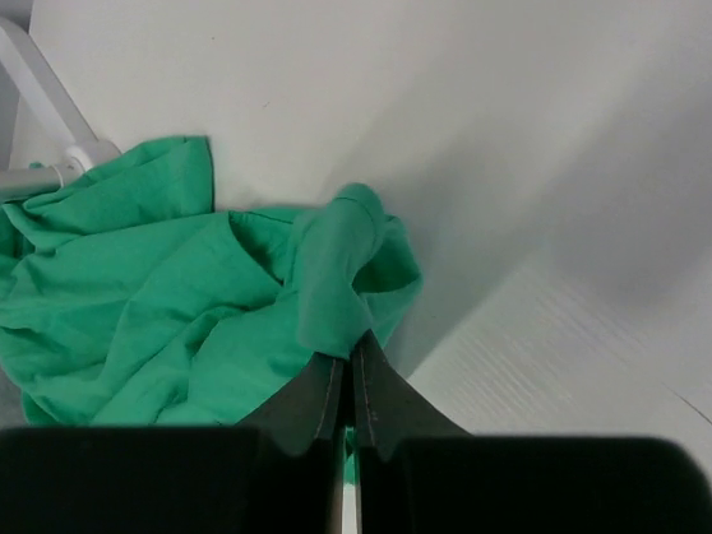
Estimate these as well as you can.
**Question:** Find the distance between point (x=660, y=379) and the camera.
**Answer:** 21.7 cm

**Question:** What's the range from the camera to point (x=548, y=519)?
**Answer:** 3.0 cm

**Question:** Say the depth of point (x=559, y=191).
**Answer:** 22.6 cm

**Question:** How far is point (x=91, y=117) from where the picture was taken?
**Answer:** 42.1 cm

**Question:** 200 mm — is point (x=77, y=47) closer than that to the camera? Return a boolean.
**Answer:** false

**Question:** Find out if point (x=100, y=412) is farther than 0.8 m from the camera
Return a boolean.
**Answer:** false

